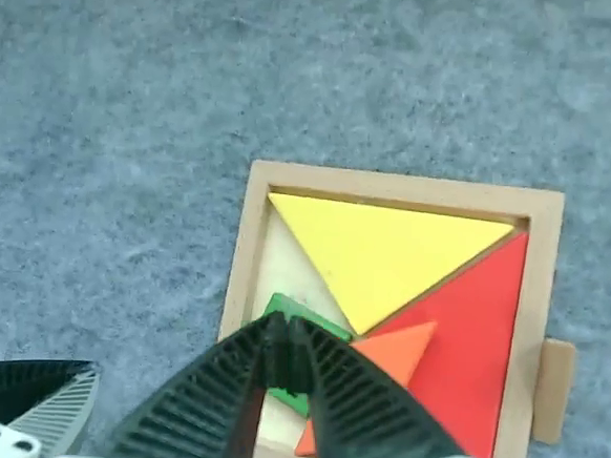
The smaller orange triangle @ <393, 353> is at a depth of 17 centimeters.
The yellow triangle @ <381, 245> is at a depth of 18 centimeters.
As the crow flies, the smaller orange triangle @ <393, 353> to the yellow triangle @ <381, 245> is 4 centimeters.
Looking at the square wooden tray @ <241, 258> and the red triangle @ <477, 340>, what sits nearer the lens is the red triangle.
